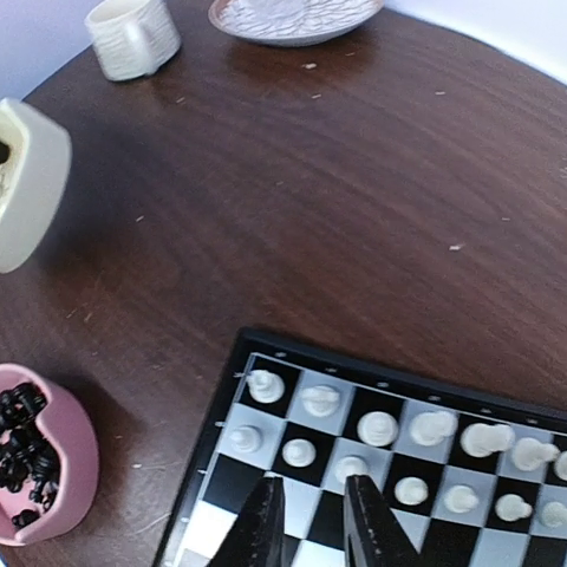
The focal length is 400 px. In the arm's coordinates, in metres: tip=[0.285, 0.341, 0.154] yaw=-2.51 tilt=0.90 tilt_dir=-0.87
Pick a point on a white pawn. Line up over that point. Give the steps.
White pawn: at (432, 428)
Where the gripper would land: (334, 484)
Error right in the picture ≈ 0.056 m
Error up in the picture ≈ 0.028 m
Picture right, in the arm's axes = (cos(yaw), sin(yaw)) = (cos(-2.51), sin(-2.51)) = (-0.807, -0.590)
Picture up, in the arm's axes = (-sin(yaw), cos(yaw)) = (0.590, -0.807)
Move = error right · picture right + error up · picture up = 0.056 · (-0.807, -0.590) + 0.028 · (0.590, -0.807) = (-0.029, -0.056) m
New position = tip + move = (0.285, 0.341) + (-0.029, -0.056) = (0.256, 0.285) m
Length of the move = √((-0.029)² + (-0.056)²) = 0.063 m
Lined up already (within 0.02 m)? 0.063 ≥ 0.02, so no
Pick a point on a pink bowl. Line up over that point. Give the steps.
Pink bowl: at (64, 424)
Where the gripper would land: (334, 484)
Error right in the picture ≈ -0.162 m
Error up in the picture ≈ 0.023 m
Picture right, in the arm's axes = (cos(yaw), sin(yaw)) = (cos(-2.51), sin(-2.51)) = (-0.807, -0.590)
Picture up, in the arm's axes = (-sin(yaw), cos(yaw)) = (0.590, -0.807)
Move = error right · picture right + error up · picture up = -0.162 · (-0.807, -0.590) + 0.023 · (0.590, -0.807) = (0.144, 0.077) m
New position = tip + move = (0.285, 0.341) + (0.144, 0.077) = (0.429, 0.418) m
Length of the move = √(0.144² + 0.077²) = 0.163 m
Lined up already (within 0.02 m)? 0.163 ≥ 0.02, so no
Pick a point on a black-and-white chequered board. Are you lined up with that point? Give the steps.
Black-and-white chequered board: at (474, 538)
Where the gripper would land: (334, 484)
Error right in the picture ≈ 0.078 m
Error up in the picture ≈ -0.039 m
Picture right, in the arm's axes = (cos(yaw), sin(yaw)) = (cos(-2.51), sin(-2.51)) = (-0.807, -0.590)
Picture up, in the arm's axes = (-sin(yaw), cos(yaw)) = (0.590, -0.807)
Move = error right · picture right + error up · picture up = 0.078 · (-0.807, -0.590) + (-0.039) · (0.590, -0.807) = (-0.086, -0.015) m
New position = tip + move = (0.285, 0.341) + (-0.086, -0.015) = (0.199, 0.326) m
Length of the move = √((-0.086)² + (-0.015)²) = 0.087 m
Lined up (within 0.02 m)? 0.087 ≥ 0.02, so no
